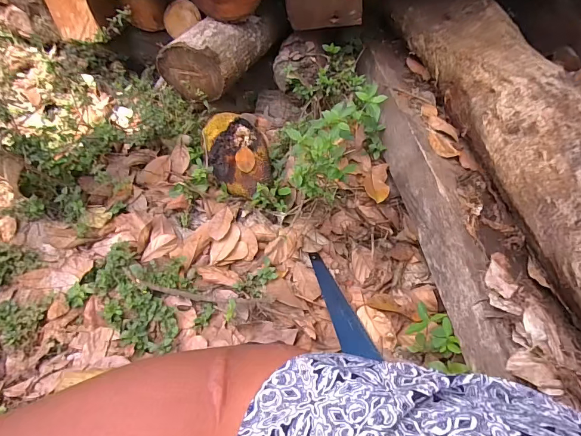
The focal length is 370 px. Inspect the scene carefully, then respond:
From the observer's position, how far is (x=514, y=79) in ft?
2.499

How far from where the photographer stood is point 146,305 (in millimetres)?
802

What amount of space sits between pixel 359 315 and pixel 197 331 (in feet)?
1.169

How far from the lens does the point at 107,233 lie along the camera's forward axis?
94.8 centimetres

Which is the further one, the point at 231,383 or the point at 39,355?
the point at 39,355

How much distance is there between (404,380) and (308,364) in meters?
0.043

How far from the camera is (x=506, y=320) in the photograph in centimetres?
59.4

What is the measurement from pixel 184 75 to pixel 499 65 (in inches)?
33.41

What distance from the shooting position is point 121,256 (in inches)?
35.09

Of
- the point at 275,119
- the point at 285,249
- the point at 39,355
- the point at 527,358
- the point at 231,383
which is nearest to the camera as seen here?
the point at 231,383

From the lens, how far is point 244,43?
1158mm

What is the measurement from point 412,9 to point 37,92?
1377 millimetres

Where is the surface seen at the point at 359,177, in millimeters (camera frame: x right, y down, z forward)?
(199, -115, 1055)

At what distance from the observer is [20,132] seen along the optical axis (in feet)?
3.034

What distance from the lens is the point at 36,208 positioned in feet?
3.080

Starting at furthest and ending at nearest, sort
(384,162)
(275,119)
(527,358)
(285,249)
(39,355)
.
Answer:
(275,119) → (384,162) → (285,249) → (39,355) → (527,358)

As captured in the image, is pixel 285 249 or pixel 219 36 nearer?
pixel 285 249

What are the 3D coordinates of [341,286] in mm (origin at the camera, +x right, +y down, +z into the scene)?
(123, 166, 887)

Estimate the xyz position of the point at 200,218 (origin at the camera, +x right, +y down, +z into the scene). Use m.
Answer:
(-0.251, 0.002, 1.029)

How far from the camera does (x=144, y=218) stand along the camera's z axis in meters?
0.963

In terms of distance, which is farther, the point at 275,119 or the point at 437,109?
the point at 275,119

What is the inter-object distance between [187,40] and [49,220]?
625 mm

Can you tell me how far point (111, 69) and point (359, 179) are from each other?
1.094m
